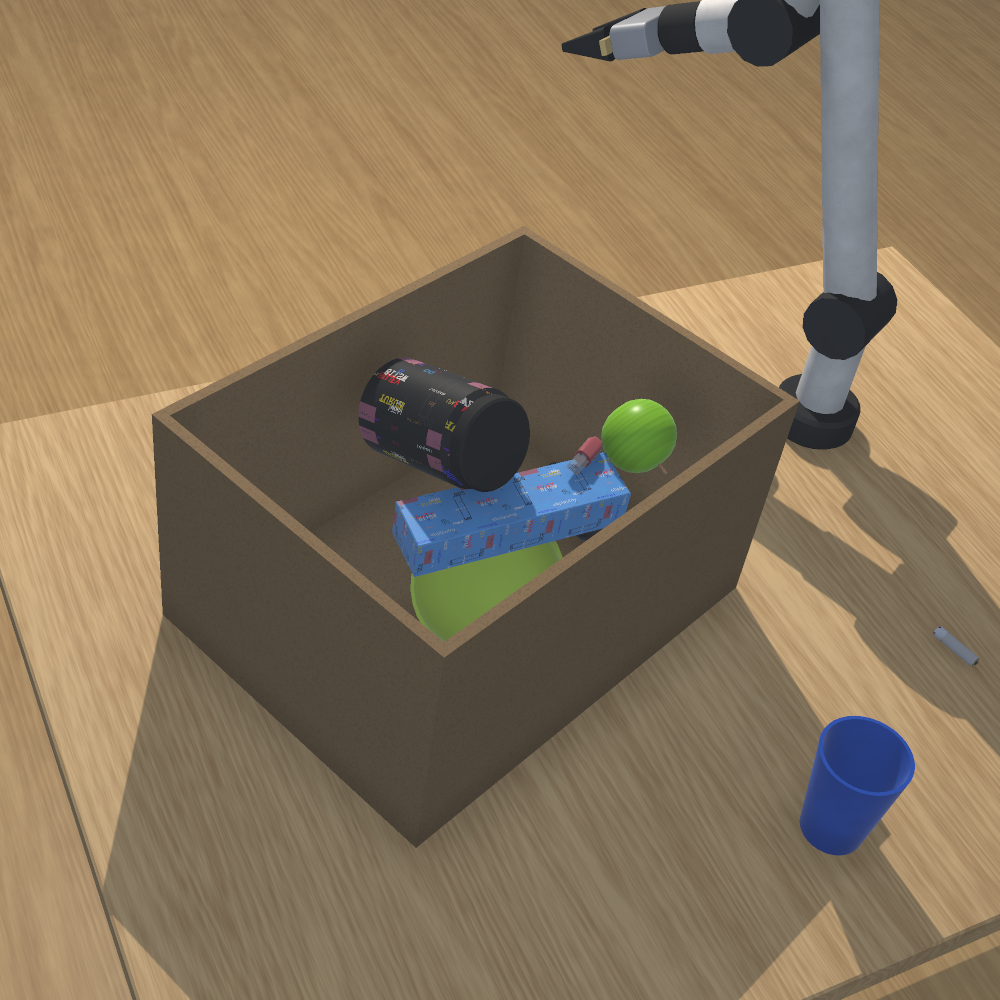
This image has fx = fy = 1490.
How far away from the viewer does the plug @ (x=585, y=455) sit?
Roughly 1.2 meters.
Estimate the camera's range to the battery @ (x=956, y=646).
Close to 1.3 meters.
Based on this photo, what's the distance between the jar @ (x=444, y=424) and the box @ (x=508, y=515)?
Just about 0.1 meters.
